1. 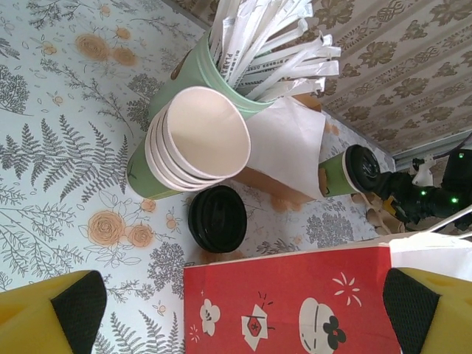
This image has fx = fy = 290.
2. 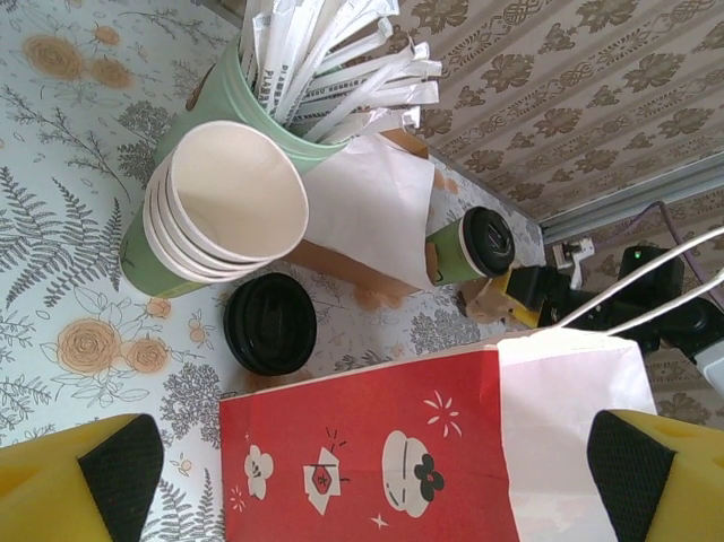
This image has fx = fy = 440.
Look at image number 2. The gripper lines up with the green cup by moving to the right.
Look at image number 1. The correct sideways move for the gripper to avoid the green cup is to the left.
